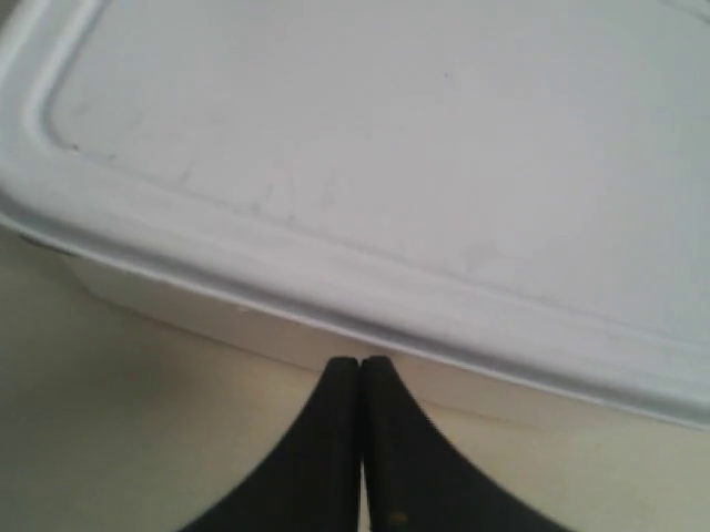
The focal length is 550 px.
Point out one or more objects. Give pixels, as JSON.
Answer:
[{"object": "white lid", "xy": [421, 143]}]

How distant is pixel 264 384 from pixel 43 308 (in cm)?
6.9

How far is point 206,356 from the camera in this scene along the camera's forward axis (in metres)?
0.17

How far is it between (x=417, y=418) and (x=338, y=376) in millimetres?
21

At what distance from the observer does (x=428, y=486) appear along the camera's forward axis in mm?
70

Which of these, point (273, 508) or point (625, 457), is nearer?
point (273, 508)

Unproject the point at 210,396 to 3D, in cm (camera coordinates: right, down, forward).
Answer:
(-4.2, 4.4, 16.1)

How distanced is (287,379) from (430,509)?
0.11 metres

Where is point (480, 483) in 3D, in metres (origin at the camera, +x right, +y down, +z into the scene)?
(0.016, 0.031, 0.071)

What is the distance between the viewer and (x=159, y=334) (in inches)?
6.54

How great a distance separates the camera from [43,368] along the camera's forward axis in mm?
156

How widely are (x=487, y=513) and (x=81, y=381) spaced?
0.432 feet

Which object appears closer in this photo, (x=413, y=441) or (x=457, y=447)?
(x=413, y=441)

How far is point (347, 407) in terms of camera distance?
3.66 inches

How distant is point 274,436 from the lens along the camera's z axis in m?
0.16

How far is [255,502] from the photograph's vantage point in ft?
0.22

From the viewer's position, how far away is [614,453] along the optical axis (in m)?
0.17

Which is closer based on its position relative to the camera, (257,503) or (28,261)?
(257,503)
